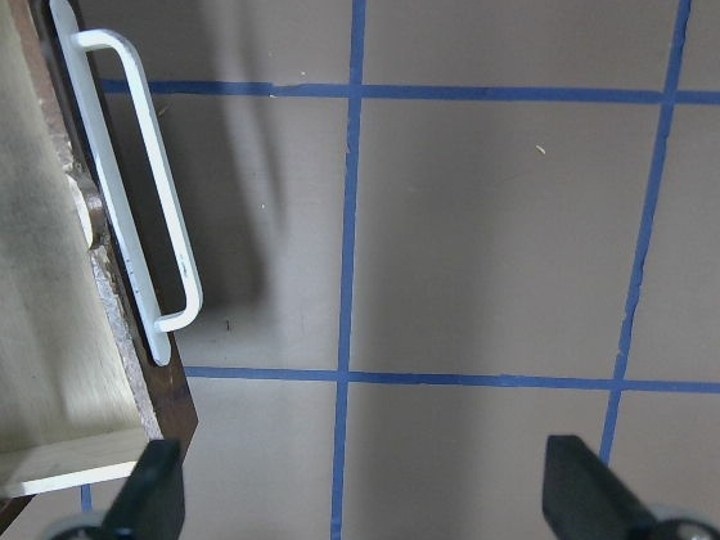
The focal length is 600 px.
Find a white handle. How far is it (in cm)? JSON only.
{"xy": [75, 43], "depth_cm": 32.0}
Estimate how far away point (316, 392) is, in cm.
53.7
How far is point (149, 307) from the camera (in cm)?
35.1
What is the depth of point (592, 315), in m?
0.514
